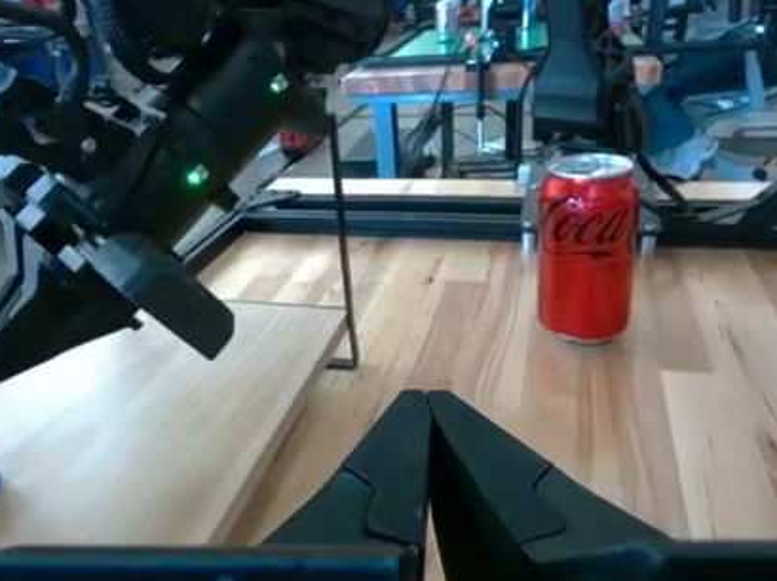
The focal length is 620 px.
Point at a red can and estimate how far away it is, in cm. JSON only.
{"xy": [589, 187], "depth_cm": 38.4}
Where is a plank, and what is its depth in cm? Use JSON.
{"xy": [133, 431], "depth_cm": 32.9}
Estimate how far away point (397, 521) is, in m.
0.062
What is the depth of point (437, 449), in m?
0.087
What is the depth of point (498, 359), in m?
0.435
